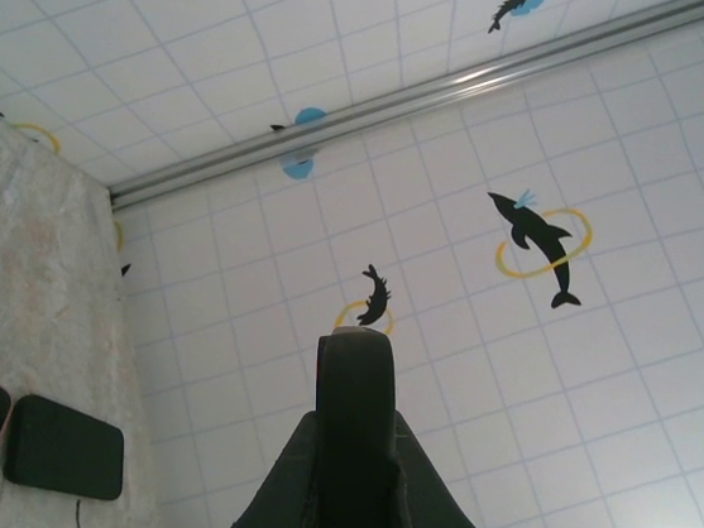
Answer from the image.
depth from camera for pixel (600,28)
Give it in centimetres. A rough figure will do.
70 cm.
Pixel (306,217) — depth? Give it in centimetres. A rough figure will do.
72 cm.
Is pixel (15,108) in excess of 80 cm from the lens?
No.
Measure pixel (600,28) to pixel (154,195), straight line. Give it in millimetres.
687 mm.
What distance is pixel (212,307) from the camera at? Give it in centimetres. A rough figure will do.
71 cm.
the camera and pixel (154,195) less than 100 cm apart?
Yes.
